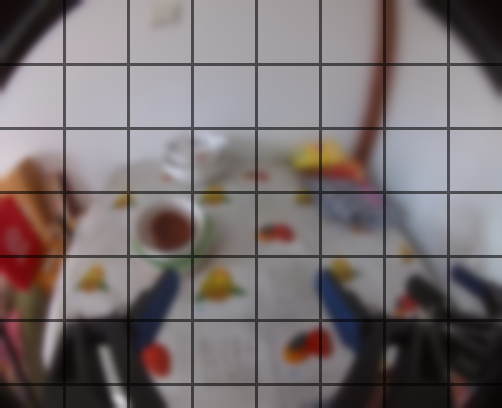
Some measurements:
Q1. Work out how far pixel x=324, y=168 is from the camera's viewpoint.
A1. 23.8 inches

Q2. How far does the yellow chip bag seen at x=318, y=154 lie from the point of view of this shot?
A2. 22.8 inches

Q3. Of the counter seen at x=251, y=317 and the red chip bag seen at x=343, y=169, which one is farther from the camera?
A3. the red chip bag

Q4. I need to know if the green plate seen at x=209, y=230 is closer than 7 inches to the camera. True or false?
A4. false

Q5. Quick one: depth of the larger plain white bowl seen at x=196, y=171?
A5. 18.0 inches

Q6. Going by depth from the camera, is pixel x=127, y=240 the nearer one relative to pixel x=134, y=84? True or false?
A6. true

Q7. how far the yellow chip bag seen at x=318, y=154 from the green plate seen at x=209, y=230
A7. 17.8 inches

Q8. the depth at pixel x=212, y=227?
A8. 13.7 inches

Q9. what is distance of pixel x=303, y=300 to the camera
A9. 11.7 inches

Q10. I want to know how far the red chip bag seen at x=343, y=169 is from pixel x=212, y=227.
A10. 19.3 inches

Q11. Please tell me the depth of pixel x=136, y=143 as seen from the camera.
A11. 21.8 inches

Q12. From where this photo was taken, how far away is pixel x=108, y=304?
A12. 9.4 inches

